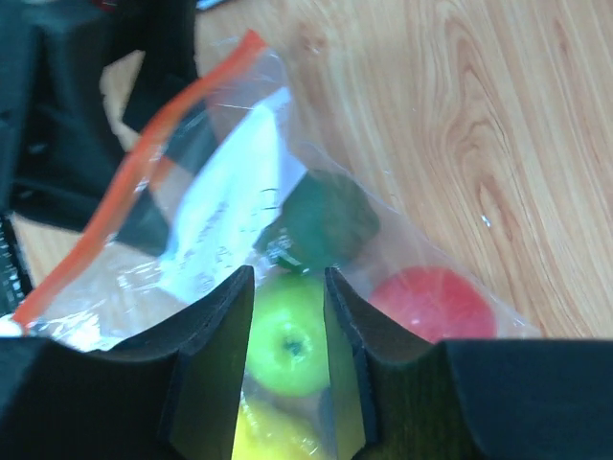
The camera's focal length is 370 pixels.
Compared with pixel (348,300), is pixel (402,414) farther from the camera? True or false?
False

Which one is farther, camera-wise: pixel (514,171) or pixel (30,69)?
Pixel (514,171)

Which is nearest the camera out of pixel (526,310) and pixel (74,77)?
Pixel (74,77)

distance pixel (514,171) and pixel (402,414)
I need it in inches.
Approximately 10.8 inches

